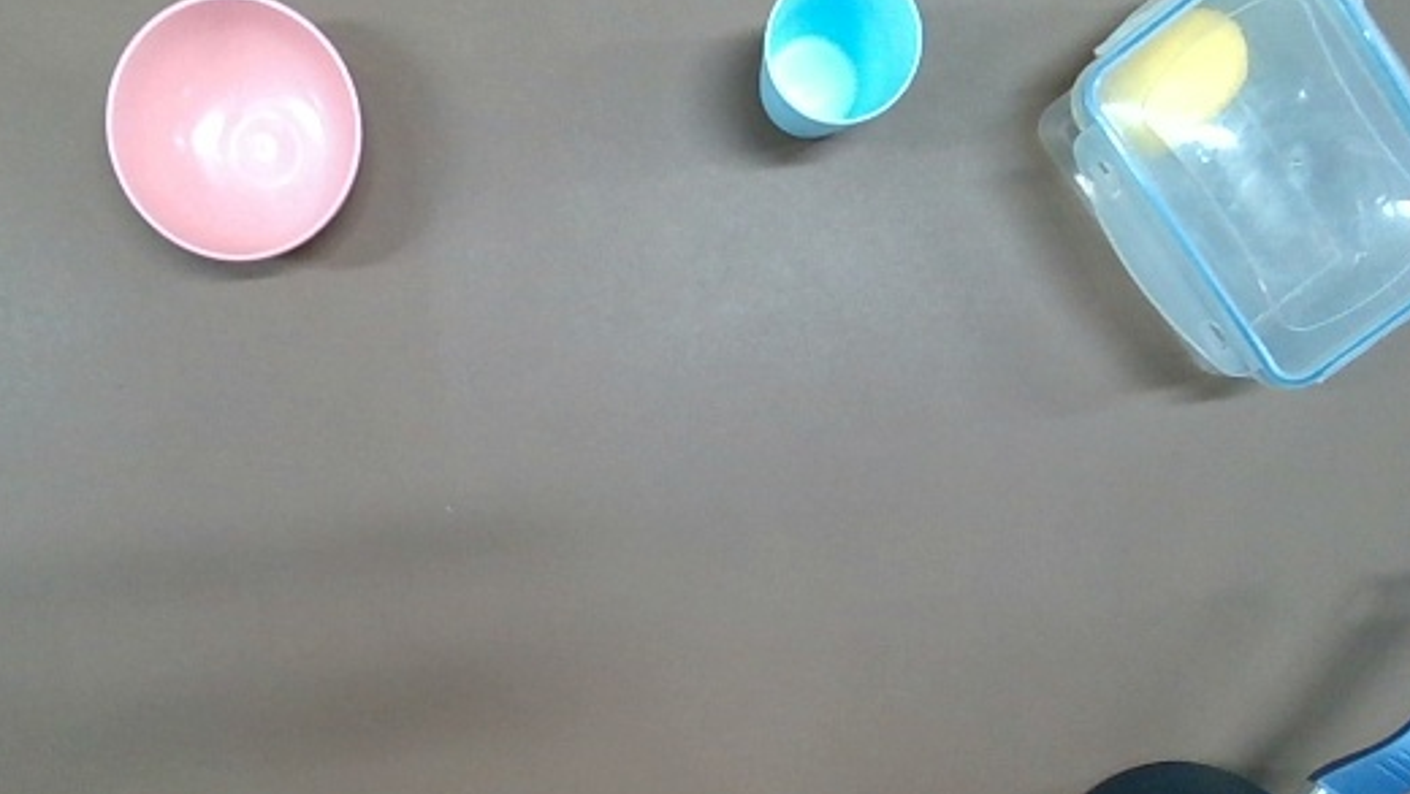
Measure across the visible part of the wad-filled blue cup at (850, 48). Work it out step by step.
Physical span ≈ 8.4 cm
Opposite edges: (763, 48), (920, 48)
Apparent span = 920 − 763 = 157 px
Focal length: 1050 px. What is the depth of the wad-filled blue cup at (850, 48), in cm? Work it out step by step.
Depth = focal length × physical span ÷ apparent span = 1050 × 8.4 ÷ 157 = 56.2 cm
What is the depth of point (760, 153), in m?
0.592
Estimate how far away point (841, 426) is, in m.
0.616
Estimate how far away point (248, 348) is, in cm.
61.3
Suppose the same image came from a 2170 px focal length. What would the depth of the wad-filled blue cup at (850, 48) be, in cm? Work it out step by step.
Depth = focal length × physical span ÷ apparent span = 2170 × 8.4 ÷ 157 = 116.1 cm
